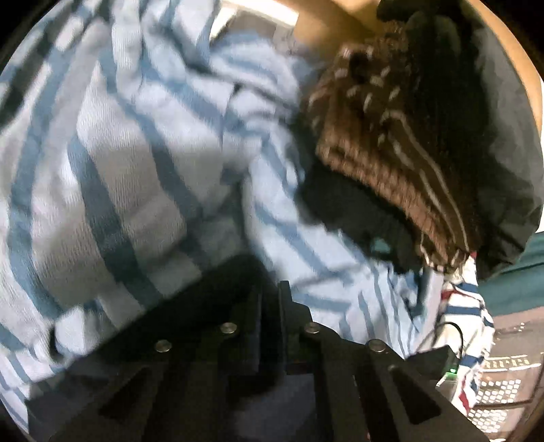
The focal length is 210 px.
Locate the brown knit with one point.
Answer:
(381,143)

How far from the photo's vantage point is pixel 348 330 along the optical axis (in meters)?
0.183

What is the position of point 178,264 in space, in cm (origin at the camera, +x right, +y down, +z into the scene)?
(-4.5, 1.7, 9.4)

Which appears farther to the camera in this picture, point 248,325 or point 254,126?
point 254,126

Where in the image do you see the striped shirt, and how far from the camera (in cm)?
[143,143], 7.0 cm

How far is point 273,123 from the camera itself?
13.4 centimetres

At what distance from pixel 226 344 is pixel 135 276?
0.051 meters

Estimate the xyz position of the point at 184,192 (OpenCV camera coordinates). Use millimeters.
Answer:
(-40, -16, 90)

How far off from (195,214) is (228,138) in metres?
0.045

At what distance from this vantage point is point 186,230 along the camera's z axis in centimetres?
9.5

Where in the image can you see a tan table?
(322, 23)

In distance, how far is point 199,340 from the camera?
2.78 inches

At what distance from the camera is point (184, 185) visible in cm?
9.0

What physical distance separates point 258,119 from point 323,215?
7.7 centimetres

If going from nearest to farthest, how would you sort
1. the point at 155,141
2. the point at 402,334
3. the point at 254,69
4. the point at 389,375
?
the point at 389,375, the point at 155,141, the point at 254,69, the point at 402,334

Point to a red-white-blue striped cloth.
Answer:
[465, 326]

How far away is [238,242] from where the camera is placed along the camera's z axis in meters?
0.116

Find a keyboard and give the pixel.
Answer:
(499, 397)

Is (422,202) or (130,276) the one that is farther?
(422,202)

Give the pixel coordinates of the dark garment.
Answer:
[483, 153]

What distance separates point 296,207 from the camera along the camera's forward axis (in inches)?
5.65

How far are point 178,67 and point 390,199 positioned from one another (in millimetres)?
152

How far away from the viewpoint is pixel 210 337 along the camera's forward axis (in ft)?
0.231
